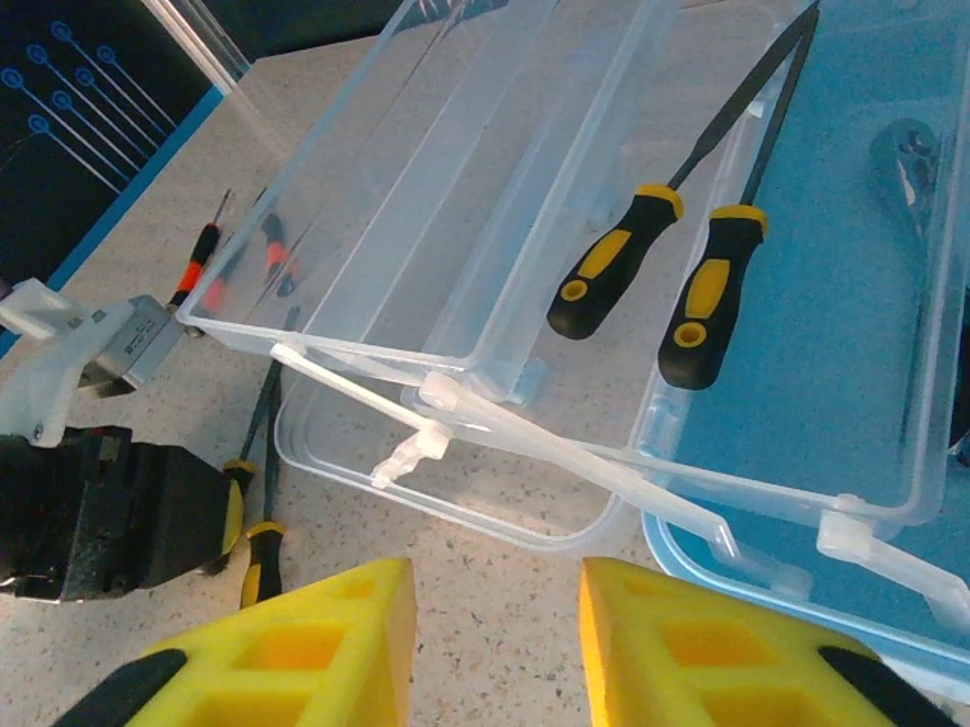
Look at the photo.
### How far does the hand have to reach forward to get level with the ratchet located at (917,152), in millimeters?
188 millimeters

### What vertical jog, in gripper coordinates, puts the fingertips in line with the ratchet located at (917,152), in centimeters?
up by 4.6 centimeters

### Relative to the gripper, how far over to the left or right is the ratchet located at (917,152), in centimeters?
right by 17.4 centimeters

